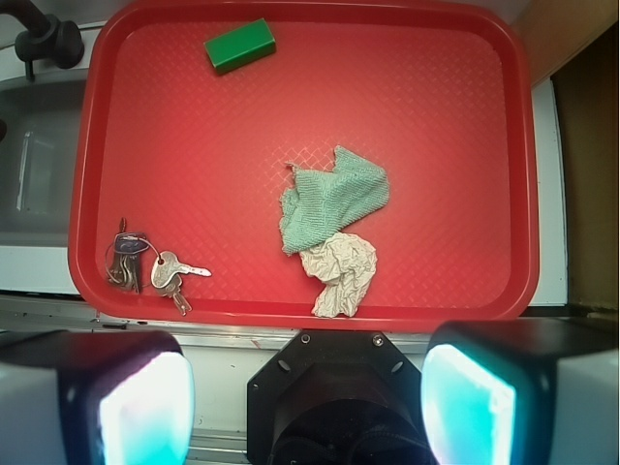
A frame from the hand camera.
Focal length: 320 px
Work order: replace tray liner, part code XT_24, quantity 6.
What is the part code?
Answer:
XT_24
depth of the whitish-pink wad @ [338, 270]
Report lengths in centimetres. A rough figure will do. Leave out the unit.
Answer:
28
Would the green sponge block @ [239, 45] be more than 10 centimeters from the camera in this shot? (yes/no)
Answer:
yes
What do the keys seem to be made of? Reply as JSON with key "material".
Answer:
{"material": "metal"}
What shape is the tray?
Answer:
The tray is a rectangle with rounded corners.
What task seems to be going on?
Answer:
Picking up or sorting tray items
